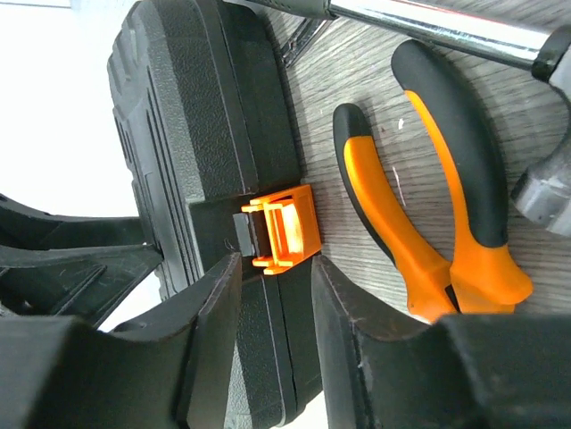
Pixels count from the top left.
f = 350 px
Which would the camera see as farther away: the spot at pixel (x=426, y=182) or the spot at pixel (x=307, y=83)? The spot at pixel (x=307, y=83)
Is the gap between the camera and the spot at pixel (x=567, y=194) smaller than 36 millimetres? No
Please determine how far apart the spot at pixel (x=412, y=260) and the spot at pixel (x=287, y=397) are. About 108 millimetres
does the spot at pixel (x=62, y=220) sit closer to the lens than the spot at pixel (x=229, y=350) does No
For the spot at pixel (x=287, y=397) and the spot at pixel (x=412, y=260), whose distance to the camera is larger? The spot at pixel (x=287, y=397)
